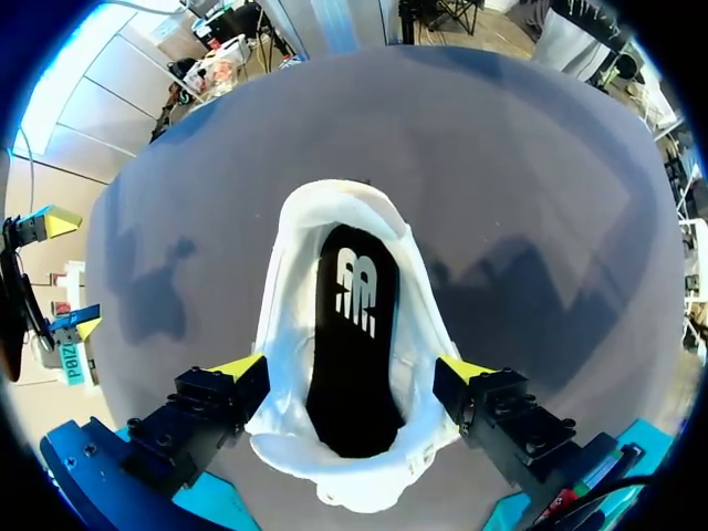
distance from camera to the spot at pixel (538, 282)?
16.9 cm.
So how far away from us is the spot at pixel (155, 294) in this picture?
25.8 cm.
If I'm looking through this camera, how far away is the spot at pixel (496, 158)?
18.1 cm.
